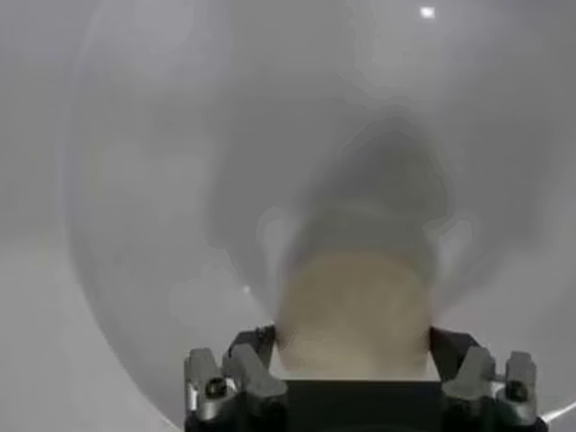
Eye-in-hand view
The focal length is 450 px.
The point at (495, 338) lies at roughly 23.6 centimeters from the camera.
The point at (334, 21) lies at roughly 23.4 centimeters from the camera.
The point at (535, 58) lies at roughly 22.8 centimeters from the camera.
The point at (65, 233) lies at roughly 24.9 centimeters from the camera.
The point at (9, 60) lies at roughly 24.9 centimeters from the camera.
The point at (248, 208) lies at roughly 24.3 centimeters from the camera.
